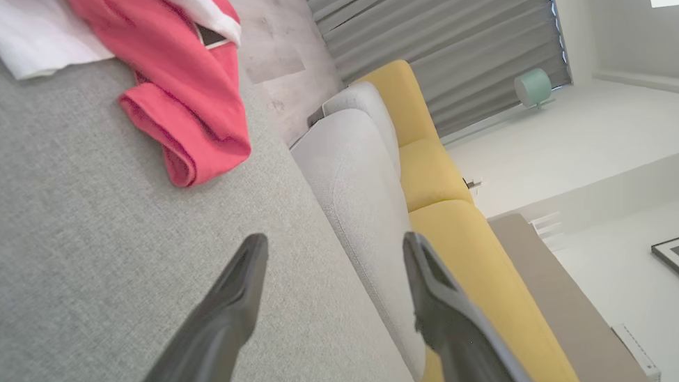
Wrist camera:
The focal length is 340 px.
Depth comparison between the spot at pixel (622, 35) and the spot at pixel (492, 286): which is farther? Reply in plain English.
The spot at pixel (622, 35) is farther.
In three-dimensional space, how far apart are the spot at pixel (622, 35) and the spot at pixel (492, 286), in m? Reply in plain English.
Roughly 3.12m in a straight line.
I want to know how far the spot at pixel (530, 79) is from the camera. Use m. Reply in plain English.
I'd estimate 3.01m.
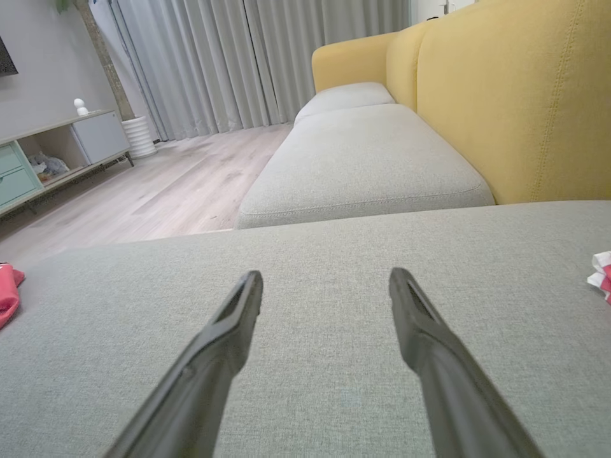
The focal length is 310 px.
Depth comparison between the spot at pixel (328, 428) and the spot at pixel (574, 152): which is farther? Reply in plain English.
The spot at pixel (574, 152) is farther.
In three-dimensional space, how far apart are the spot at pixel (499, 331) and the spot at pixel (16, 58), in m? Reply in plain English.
Roughly 3.39m in a straight line.
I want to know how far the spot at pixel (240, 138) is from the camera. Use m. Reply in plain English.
I'd estimate 3.34m.
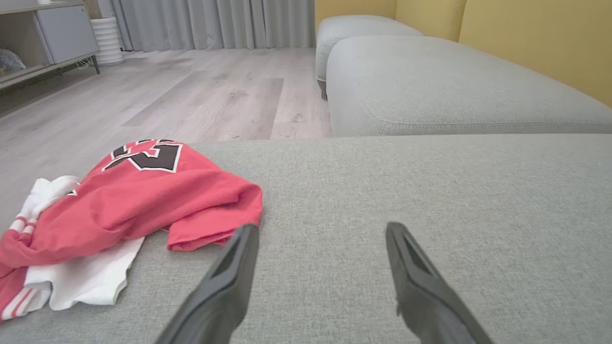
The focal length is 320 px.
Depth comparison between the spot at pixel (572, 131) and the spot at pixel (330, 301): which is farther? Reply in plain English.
The spot at pixel (572, 131) is farther.
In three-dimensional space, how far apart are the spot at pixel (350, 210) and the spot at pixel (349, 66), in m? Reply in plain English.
Roughly 0.85m in a straight line.
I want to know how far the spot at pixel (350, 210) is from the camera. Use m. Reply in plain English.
I'd estimate 0.28m.
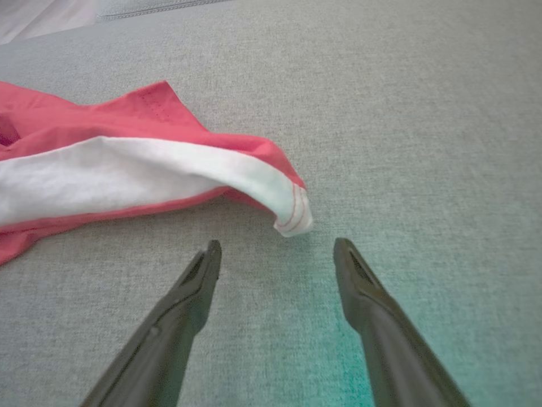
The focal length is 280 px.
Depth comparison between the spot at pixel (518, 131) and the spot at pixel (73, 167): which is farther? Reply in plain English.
The spot at pixel (518, 131) is farther.
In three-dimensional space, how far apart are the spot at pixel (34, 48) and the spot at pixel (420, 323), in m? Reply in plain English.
Roughly 0.41m in a straight line.
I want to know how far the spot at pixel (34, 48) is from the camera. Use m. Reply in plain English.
I'd estimate 0.29m.
